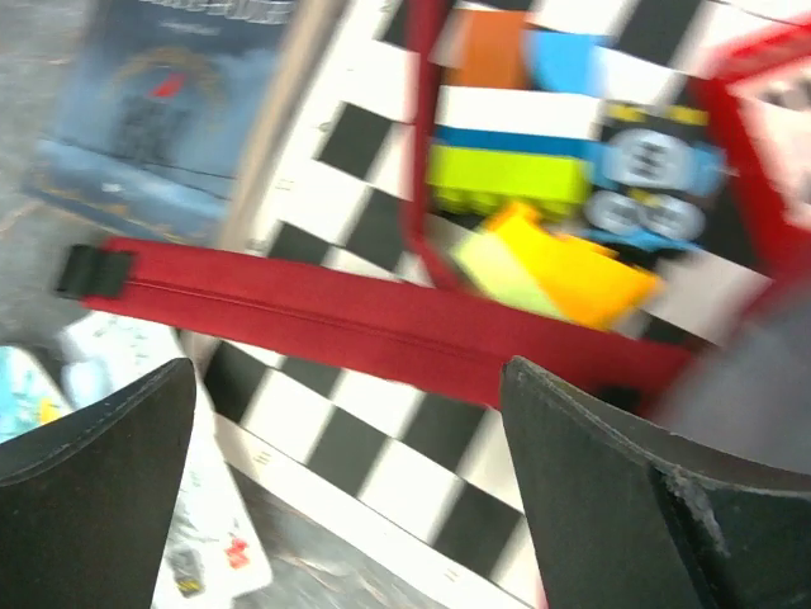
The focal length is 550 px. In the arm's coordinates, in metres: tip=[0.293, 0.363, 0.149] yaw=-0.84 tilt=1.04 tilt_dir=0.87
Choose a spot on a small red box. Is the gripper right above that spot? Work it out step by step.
Small red box: pixel (809, 114)
Where the gripper would land: (392, 373)
Gap right in the image ≈ 0.183 m
Gap up in the image ≈ 0.116 m
Image right, in the arm's axes = (cos(yaw), sin(yaw)) = (cos(-0.84), sin(-0.84)) = (0.667, -0.745)
Image up, in the arm's axes = (-sin(yaw), cos(yaw)) = (0.745, 0.667)
Move = gap right * image right + gap up * image up = 0.183 * (0.667, -0.745) + 0.116 * (0.745, 0.667) = (0.208, -0.059) m
New position = tip + move = (0.293, 0.363) + (0.208, -0.059) = (0.501, 0.304) m
Distance to move = sqrt(0.208^2 + (-0.059)^2) = 0.216 m
Lined up (within 0.02 m)? 0.216 >= 0.02, so no
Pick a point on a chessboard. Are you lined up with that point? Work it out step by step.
Chessboard: pixel (376, 444)
Where the gripper would land: (392, 373)
Gap right in the image ≈ -0.017 m
Gap up in the image ≈ -0.035 m
Image right, in the arm's axes = (cos(yaw), sin(yaw)) = (cos(-0.84), sin(-0.84)) = (0.667, -0.745)
Image up, in the arm's axes = (-sin(yaw), cos(yaw)) = (0.745, 0.667)
Move = gap right * image right + gap up * image up = -0.017 * (0.667, -0.745) + (-0.035) * (0.745, 0.667) = (-0.037, -0.011) m
New position = tip + move = (0.293, 0.363) + (-0.037, -0.011) = (0.256, 0.352) m
Distance to move = sqrt((-0.037)^2 + (-0.011)^2) = 0.039 m
Lined up (within 0.02 m)? 0.039 >= 0.02, so no
